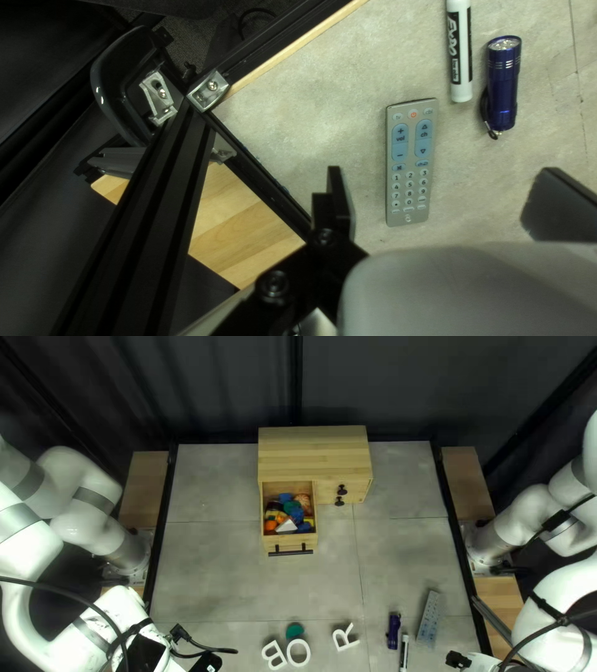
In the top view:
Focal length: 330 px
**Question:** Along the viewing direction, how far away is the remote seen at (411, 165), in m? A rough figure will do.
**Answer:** 0.34 metres.

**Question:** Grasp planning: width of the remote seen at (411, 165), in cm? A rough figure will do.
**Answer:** 5 centimetres.

